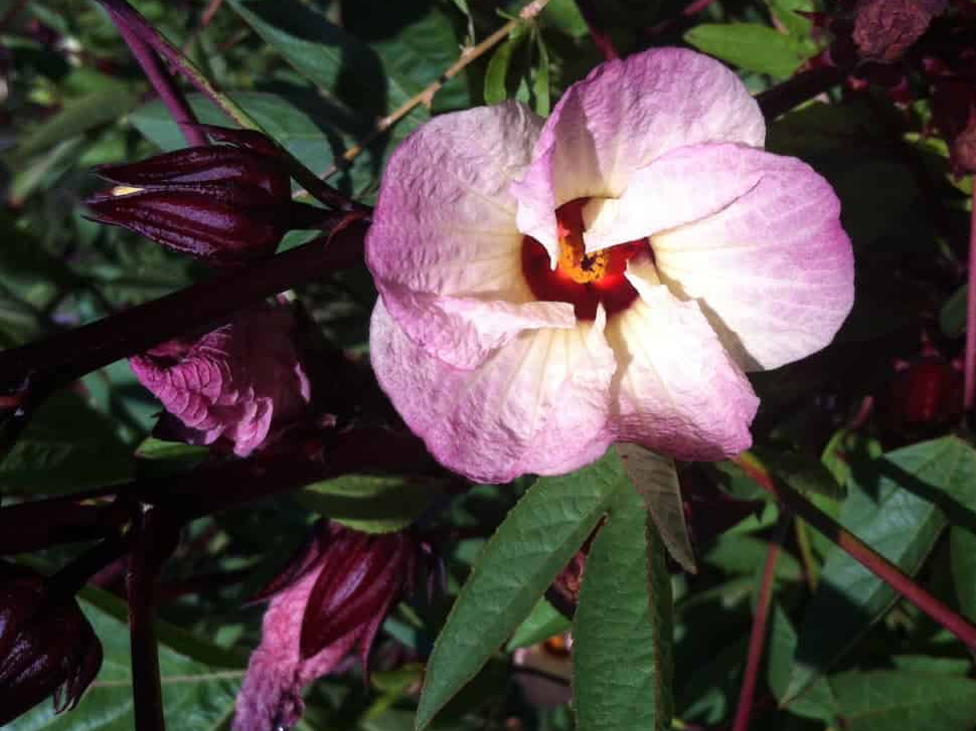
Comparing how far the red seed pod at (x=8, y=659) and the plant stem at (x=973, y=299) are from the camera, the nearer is the red seed pod.
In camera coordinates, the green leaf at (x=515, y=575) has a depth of 0.32m.
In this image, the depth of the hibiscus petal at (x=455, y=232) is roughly 0.30m.
